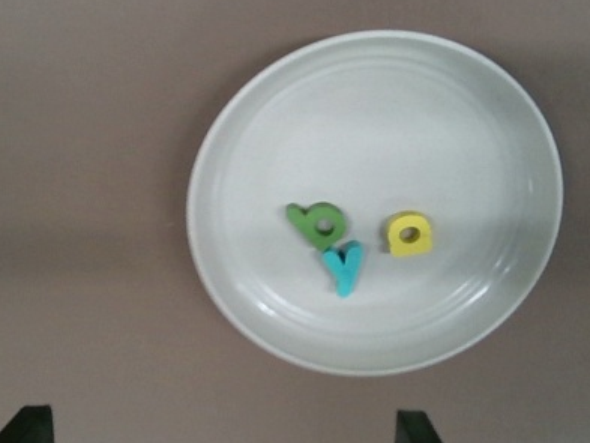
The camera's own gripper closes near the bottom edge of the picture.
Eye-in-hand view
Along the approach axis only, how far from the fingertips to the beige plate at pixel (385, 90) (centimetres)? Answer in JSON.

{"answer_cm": 15.2}

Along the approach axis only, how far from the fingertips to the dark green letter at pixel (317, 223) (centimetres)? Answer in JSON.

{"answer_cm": 17.4}

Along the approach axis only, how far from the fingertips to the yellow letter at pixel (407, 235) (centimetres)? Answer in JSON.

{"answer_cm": 17.7}

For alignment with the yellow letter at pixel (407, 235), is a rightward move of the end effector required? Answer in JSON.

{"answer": true}

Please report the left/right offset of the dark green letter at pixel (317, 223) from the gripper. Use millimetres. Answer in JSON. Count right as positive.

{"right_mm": 41}

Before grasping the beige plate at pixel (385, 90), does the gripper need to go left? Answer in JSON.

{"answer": false}

